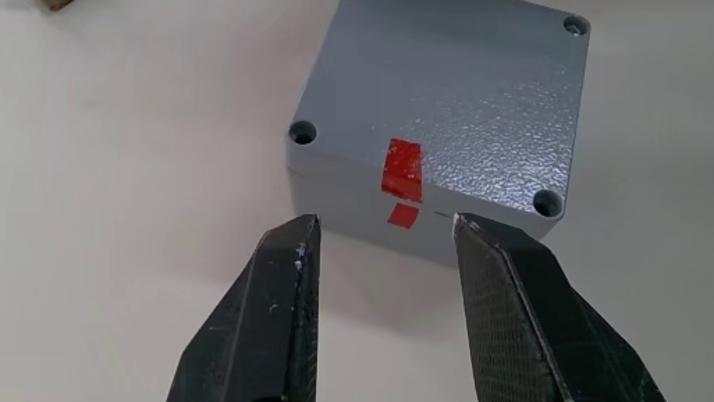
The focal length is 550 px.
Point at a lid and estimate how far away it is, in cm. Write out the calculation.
Location: (454, 78)
Opposite edges: (316, 63), (574, 131)
Span in the image = √((574 − 316)² + (131 − 63)²) = 267 px
True span ≈ 7.6 cm
Depth = focal length × true span / span in the image = 550 × 7.6 / 267 = 15.7 cm
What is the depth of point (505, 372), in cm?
7.2
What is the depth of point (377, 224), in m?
0.175
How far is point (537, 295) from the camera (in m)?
0.069
